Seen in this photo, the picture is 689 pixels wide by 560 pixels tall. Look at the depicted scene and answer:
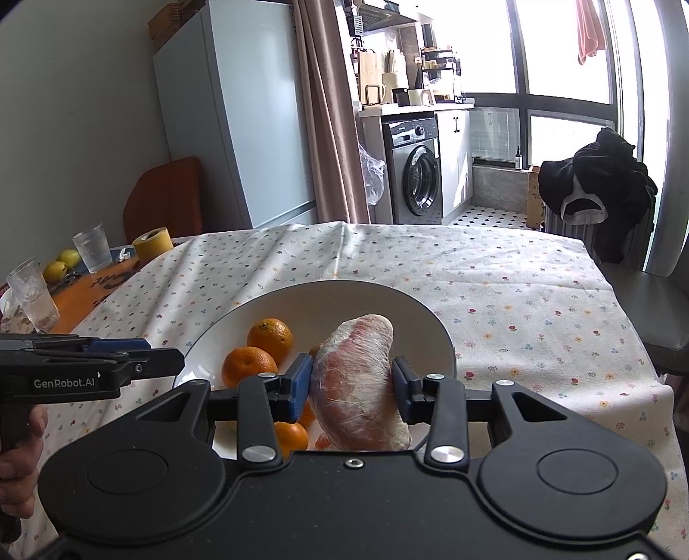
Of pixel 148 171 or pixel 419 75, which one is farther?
pixel 419 75

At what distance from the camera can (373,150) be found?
1544 mm

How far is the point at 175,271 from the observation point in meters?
0.46

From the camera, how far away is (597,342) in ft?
0.75

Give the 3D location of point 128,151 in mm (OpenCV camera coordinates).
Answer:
(-971, -569, 1046)

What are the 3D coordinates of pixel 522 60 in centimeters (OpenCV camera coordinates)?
(134.8, -177.7, 182.4)

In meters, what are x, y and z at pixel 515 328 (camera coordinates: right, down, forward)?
(0.148, 0.041, 0.266)

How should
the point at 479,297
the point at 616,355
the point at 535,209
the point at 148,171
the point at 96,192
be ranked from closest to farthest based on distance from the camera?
the point at 616,355 < the point at 479,297 < the point at 96,192 < the point at 148,171 < the point at 535,209

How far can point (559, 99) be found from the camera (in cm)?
182.3

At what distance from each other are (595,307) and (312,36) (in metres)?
1.30

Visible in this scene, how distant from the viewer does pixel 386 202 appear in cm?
167.1

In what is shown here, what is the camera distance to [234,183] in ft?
3.32

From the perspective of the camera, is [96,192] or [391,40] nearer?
[96,192]

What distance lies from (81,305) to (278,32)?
1.12 metres

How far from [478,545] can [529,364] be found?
23.1 centimetres

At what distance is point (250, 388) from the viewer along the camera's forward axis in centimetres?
8.5

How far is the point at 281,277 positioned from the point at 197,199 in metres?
0.84

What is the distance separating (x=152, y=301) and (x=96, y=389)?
334 millimetres

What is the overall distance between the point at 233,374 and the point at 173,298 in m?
0.23

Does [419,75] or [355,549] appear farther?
[419,75]

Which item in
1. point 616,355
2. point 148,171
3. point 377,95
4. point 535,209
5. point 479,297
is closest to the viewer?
point 616,355

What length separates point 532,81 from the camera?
74.16 inches

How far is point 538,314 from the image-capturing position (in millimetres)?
274
